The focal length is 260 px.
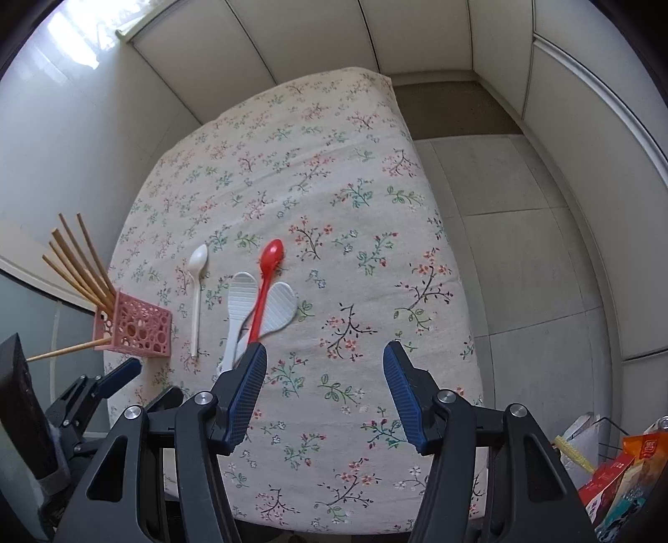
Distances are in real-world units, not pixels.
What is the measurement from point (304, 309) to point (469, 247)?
0.465 metres

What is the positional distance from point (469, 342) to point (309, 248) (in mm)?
194

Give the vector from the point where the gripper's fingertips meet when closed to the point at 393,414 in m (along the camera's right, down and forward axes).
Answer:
(0.059, 0.082, 0.073)

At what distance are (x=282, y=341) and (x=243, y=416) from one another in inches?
7.16

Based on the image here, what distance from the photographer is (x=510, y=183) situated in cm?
54.3

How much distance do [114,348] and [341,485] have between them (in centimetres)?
28.5

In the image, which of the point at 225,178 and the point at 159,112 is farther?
the point at 159,112

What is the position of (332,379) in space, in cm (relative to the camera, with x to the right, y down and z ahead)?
(0.5, 9.1, 23.0)

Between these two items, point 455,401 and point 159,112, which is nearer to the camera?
point 455,401

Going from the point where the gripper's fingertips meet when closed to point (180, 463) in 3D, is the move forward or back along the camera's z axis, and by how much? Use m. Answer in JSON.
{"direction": "back", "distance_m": 0.083}

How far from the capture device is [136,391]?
303mm

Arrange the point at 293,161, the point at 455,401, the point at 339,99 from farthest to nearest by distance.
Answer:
the point at 339,99 > the point at 293,161 > the point at 455,401

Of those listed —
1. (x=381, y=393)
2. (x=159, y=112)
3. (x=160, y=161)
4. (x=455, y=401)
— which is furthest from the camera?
(x=159, y=112)

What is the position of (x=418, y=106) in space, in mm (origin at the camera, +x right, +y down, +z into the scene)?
(343, -651, 739)

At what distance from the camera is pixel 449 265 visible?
0.235 metres

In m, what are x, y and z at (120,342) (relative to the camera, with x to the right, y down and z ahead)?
(-0.243, 0.071, 0.224)

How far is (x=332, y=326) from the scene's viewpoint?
24.8cm

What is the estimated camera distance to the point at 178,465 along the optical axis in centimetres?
4.5

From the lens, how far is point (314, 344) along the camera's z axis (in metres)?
0.247

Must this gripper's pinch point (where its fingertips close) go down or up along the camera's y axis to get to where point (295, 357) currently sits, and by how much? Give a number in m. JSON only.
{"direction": "down", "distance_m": 0.039}

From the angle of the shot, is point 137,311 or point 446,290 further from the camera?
point 137,311

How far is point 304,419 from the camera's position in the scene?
225 mm

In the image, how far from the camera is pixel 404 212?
260 millimetres

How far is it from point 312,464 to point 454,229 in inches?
22.50

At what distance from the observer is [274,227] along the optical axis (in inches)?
12.20

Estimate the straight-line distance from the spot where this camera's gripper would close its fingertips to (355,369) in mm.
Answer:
111

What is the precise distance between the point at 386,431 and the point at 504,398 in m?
0.397
